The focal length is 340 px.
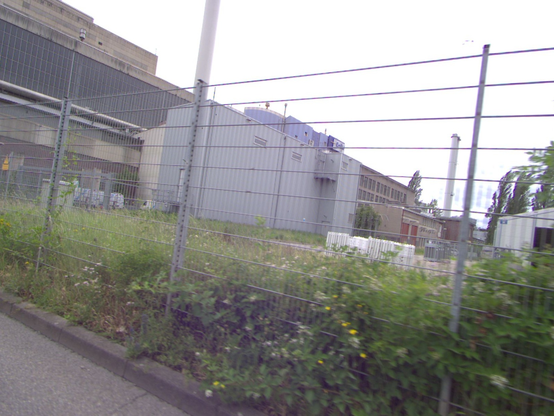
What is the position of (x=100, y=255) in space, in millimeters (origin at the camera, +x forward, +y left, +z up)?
(4385, 2303, -597)

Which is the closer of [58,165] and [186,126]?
[186,126]

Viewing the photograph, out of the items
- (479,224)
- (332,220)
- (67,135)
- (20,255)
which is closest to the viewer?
(479,224)

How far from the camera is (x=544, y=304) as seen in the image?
89.9 inches

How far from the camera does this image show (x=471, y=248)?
7.33ft

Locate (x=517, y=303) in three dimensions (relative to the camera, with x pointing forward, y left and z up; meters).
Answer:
(2.22, -1.54, -0.59)

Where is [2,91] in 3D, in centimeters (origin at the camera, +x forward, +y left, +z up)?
(5762, 4687, 1920)

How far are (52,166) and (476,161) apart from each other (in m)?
4.99

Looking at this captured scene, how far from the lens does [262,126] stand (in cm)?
310

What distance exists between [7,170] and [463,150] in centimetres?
626

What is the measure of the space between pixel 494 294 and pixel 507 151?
91 cm

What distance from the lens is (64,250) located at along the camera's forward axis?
14.4 ft

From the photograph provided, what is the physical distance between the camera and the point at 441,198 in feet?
7.64

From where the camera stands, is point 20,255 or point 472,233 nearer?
point 472,233

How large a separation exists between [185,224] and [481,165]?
2.60m

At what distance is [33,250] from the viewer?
4.95 meters

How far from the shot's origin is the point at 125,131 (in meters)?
4.04

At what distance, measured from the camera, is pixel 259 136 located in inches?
120

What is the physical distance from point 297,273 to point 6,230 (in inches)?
175

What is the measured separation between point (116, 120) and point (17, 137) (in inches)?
91.0

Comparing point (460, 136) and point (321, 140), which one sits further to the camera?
point (321, 140)

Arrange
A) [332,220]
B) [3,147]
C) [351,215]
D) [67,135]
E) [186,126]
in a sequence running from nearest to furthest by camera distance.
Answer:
1. [186,126]
2. [67,135]
3. [3,147]
4. [332,220]
5. [351,215]

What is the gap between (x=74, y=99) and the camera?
456 centimetres
